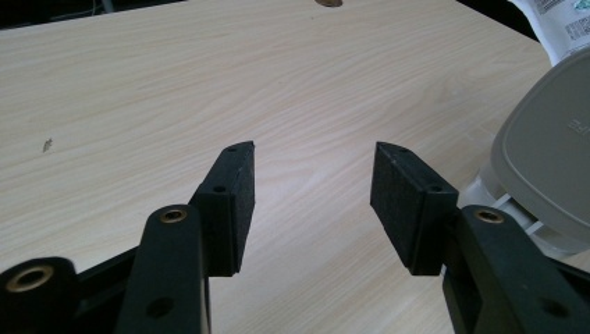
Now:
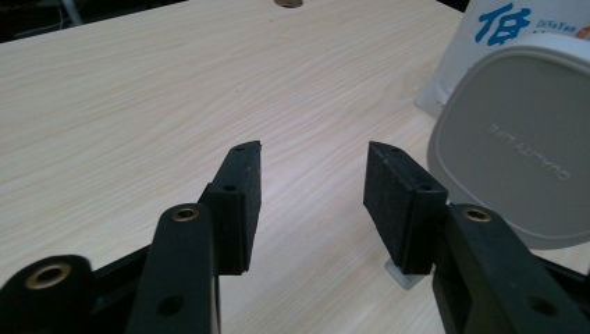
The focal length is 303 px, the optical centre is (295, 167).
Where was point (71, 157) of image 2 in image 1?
[124, 132]
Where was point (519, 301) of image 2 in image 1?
on the gripper
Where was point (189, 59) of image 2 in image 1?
[234, 48]
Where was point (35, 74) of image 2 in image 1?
[90, 52]
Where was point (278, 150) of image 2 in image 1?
[321, 142]
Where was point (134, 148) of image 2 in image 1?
[183, 128]
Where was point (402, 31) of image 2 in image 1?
[440, 37]
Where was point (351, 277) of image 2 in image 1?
[392, 268]
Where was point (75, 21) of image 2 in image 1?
[107, 8]
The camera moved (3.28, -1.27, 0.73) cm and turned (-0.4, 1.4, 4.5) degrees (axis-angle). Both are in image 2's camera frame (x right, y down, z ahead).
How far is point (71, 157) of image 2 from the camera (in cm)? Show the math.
In image 1: (124, 132)
Lens distortion: small
Without the rotation = (124, 132) rotated by (0.4, -1.4, -4.5) degrees = (112, 143)
Parallax in x = 112 − 71 = 41 px
Pixels from centre = 112 − 295 = -183 px
Depth = (focal length × move right − pixels from centre × move ahead) / parallax = (303 × 3.28 − (-183) × 0.73) / 41 = (993.84 − (-133.59)) / 41 = 1127.43 / 41 = 27.5 cm
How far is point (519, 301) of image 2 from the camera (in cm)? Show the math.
In image 1: it moves with the camera, so can't triangulate
Estimated depth ≈ 5.0 cm
